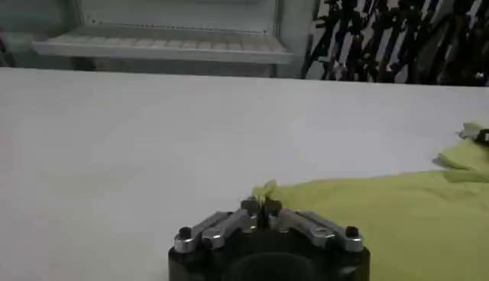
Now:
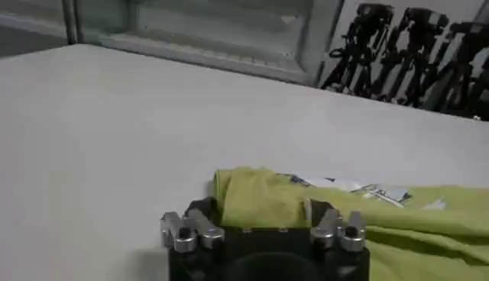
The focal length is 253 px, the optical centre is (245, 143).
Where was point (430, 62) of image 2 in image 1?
[422, 17]
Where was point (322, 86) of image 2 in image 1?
[308, 64]
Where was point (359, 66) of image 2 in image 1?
[349, 35]
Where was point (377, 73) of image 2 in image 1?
[368, 40]
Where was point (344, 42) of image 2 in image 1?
[328, 8]
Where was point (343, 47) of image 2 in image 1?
[326, 15]
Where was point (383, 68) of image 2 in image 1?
[374, 33]
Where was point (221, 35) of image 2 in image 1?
[184, 19]
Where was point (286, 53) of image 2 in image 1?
[263, 30]
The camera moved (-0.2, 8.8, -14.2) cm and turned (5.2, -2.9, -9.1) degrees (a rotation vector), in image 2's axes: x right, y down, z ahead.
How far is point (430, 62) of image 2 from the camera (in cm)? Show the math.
In image 1: (422, 17)
Lens distortion: small
With the camera's turn undone = (422, 17) rotated by (-5.2, 2.9, 9.1) degrees = (451, 70)
Disparity in x = 451 - 430 = 21 px
Pixels from centre = 451 - 245 = 206 px
Depth = (focal length · move right - pixels from centre · move ahead) / disparity = (253 · (-0.2) - 206 · (-14.2)) / 21 = (-50.6 - (-2925.2)) / 21 = 2874.6 / 21 = 136.9 cm
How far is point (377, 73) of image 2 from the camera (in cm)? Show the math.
In image 1: (368, 40)
Lens distortion: small
With the camera's turn undone = (368, 40) rotated by (-5.2, 2.9, 9.1) degrees = (393, 85)
Disparity in x = 393 - 377 = 16 px
Pixels from centre = 393 - 245 = 148 px
Depth = (focal length · move right - pixels from centre · move ahead) / disparity = (253 · (-0.2) - 148 · (-14.2)) / 16 = (-50.6 - (-2101.6)) / 16 = 2051 / 16 = 128.2 cm
